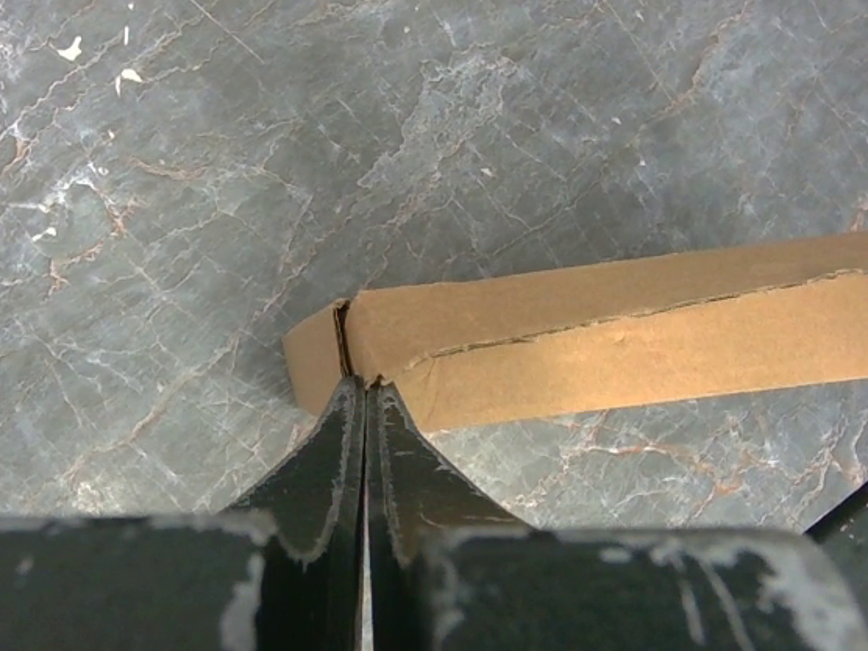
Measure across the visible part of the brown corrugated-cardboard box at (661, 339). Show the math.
Actual size ≈ 3.6 cm
Edge pixels: (652, 258), (669, 401)
Apparent size = sqrt((669 - 652)^2 + (401 - 258)^2) = 144 px
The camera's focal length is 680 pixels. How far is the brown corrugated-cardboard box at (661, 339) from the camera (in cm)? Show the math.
Distance from the camera = focal length * actual size / apparent size = 680 * 3.6 / 144 = 17.0 cm
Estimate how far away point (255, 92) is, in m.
0.288
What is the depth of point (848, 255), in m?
0.178
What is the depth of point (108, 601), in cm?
3.1
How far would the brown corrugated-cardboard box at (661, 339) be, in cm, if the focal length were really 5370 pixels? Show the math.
Distance from the camera = focal length * actual size / apparent size = 5370 * 3.6 / 144 = 134.2 cm
